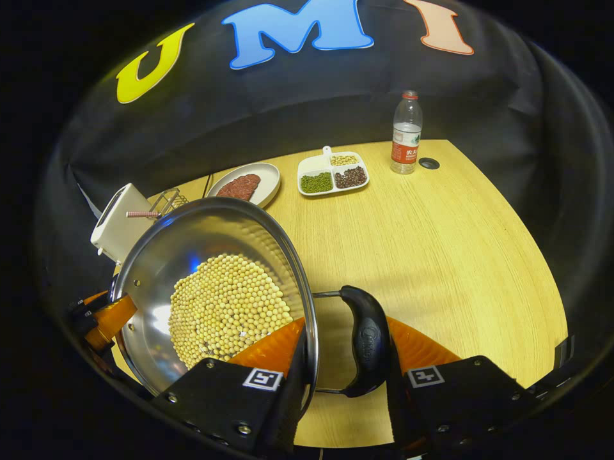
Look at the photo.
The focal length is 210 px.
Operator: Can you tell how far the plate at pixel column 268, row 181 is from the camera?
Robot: I'd estimate 49.8 cm.
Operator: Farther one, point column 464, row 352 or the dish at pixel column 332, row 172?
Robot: The dish at pixel column 332, row 172 is further away.
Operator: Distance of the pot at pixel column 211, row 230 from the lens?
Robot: About 20.8 cm from the camera.
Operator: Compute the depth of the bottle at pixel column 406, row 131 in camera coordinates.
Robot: About 33.2 cm.
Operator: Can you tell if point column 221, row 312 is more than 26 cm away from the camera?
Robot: Nope.
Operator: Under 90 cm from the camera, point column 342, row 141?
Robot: Yep.
